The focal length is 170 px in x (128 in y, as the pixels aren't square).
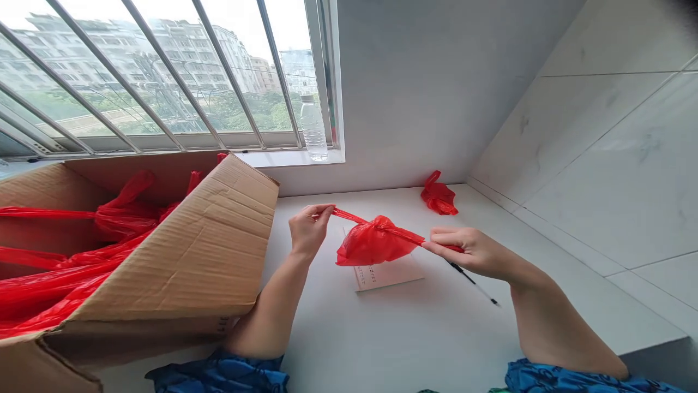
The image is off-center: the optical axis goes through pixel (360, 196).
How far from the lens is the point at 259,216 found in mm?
354

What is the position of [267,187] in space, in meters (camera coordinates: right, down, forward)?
(-0.241, -0.030, 0.446)

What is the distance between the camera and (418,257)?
0.41 m

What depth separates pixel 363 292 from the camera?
0.35 meters

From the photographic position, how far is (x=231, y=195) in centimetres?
32.9

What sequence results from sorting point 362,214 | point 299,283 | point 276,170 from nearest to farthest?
1. point 299,283
2. point 276,170
3. point 362,214

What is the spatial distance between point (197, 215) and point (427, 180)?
676 mm

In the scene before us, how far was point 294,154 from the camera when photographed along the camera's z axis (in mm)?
661

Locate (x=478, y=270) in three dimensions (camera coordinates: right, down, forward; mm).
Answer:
(150, 124, 218)

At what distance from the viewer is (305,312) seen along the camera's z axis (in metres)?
0.33

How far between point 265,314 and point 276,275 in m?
0.06

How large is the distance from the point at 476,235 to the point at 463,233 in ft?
0.05

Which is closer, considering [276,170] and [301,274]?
[301,274]

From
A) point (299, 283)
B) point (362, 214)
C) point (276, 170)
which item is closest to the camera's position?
point (299, 283)

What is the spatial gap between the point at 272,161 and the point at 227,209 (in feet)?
1.44

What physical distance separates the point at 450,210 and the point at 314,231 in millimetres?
398

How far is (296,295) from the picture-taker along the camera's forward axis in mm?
275

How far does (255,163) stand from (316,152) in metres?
0.29

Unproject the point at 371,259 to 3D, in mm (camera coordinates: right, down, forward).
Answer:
(23, 163, 336)

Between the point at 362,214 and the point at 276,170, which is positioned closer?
the point at 276,170

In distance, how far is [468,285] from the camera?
0.37m

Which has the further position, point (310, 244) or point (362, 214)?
point (362, 214)

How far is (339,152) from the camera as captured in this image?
0.63 meters
